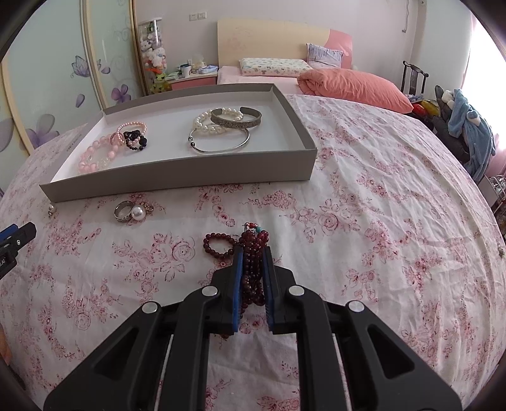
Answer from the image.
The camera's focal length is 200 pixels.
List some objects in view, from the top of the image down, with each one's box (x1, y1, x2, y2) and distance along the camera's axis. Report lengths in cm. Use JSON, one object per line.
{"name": "coral pink pillow", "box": [298, 68, 413, 113], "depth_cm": 82.9}
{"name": "gray shallow box", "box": [40, 83, 317, 202], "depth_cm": 20.3}
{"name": "white pearl bracelet", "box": [193, 107, 244, 134], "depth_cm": 24.2}
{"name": "silver bangle", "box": [210, 107, 262, 129], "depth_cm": 22.0}
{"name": "black bead bracelet", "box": [123, 130, 147, 151], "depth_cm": 21.3}
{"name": "pink bead bracelet", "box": [78, 133, 121, 174], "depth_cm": 19.9}
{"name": "silver ring", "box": [114, 200, 134, 223], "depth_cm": 15.2}

